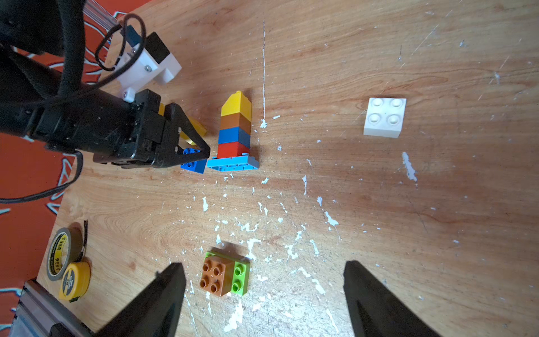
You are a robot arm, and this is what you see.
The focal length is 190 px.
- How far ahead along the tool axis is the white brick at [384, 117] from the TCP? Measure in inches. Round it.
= 5
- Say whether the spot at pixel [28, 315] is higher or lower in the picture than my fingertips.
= Lower
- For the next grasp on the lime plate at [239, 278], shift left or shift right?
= left
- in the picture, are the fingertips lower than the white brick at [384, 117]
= Yep
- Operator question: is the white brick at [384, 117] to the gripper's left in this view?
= Nope
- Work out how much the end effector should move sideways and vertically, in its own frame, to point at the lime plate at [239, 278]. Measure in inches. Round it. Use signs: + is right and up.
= (-1, -5)
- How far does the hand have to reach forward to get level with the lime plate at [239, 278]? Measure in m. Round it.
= 0.08
